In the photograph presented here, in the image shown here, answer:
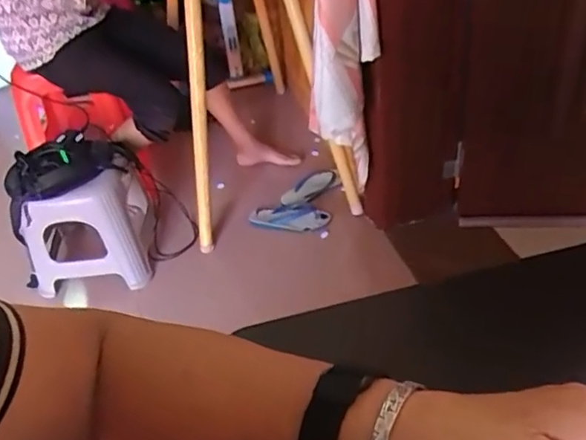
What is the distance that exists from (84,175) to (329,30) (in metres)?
0.695

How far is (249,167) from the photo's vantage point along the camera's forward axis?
1.982m

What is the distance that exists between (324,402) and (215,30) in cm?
252.0

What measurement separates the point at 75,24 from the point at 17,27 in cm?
14.1

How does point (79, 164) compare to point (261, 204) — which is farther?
point (261, 204)

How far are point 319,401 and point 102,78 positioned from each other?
5.004ft

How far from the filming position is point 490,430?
0.246 meters

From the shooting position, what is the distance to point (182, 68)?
66.76 inches

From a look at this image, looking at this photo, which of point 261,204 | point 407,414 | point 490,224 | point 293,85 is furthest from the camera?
point 293,85

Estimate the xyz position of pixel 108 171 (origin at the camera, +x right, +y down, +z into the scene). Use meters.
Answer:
(-0.462, -0.122, 1.436)

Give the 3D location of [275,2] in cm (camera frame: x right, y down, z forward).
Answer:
(-5.9, -75.7, 200.4)

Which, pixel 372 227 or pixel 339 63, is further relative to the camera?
pixel 372 227

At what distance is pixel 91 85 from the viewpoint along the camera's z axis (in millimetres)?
1617

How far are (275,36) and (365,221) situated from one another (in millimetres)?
965

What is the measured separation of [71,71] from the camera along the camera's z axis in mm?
1594

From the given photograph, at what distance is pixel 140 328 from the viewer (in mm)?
366

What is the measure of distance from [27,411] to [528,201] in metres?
1.519

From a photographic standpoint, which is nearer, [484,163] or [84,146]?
[84,146]

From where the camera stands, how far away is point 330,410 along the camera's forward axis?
0.932ft

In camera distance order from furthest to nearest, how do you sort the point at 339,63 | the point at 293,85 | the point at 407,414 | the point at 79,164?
the point at 293,85 → the point at 79,164 → the point at 339,63 → the point at 407,414

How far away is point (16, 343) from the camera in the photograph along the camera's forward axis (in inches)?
12.13

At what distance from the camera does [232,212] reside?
1.850 m

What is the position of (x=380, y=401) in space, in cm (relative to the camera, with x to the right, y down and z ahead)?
(4.3, 8.9, 28.2)
